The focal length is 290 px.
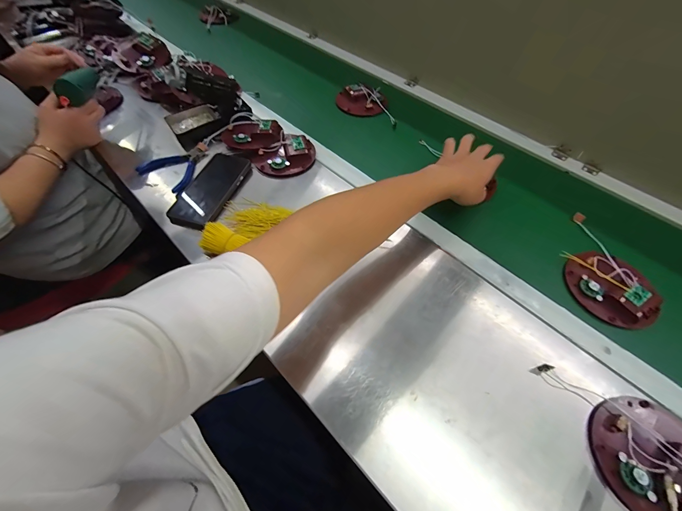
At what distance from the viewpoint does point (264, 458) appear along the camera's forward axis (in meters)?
0.434

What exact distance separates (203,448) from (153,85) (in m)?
0.745

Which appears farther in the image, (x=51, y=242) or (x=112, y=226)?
(x=112, y=226)

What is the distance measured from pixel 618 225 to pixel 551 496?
82.5cm

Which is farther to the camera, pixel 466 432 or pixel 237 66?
pixel 237 66

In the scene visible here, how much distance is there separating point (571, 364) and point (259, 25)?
1216 mm

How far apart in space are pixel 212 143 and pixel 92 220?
34.2cm

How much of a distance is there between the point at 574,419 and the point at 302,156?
0.563 metres

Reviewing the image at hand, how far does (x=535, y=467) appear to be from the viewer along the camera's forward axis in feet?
1.024

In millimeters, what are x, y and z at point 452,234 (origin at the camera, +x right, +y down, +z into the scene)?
(186, -35, 485)

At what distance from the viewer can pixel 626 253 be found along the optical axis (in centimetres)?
80.0

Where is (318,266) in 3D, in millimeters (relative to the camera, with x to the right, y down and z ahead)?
(-21, 11, 281)

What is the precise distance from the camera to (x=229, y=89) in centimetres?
61.7

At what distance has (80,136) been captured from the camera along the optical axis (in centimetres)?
56.1

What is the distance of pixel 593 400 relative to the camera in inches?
13.85

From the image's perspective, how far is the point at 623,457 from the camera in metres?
0.306

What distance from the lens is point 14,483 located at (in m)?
0.100

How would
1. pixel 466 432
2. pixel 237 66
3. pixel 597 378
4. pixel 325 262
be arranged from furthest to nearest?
pixel 237 66 → pixel 597 378 → pixel 466 432 → pixel 325 262

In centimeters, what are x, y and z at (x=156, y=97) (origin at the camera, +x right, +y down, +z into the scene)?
(-44.1, -37.8, 69.4)

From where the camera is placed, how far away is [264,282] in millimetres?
210

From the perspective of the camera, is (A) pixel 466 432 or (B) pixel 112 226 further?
(B) pixel 112 226

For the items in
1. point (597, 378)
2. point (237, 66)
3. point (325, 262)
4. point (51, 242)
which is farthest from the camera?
point (237, 66)

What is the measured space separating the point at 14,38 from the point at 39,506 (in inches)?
54.80
